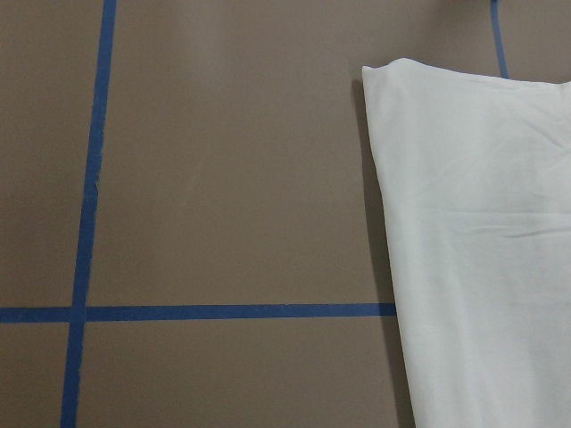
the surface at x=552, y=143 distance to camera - 17.2 inches.
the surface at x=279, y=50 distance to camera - 14.7 inches.
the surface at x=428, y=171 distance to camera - 15.1 inches.
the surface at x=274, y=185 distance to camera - 13.3 inches.
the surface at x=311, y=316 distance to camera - 12.5 inches.
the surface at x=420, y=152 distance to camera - 15.2 inches.
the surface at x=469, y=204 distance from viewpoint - 15.2 inches.
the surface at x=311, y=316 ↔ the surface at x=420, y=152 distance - 7.3 inches.
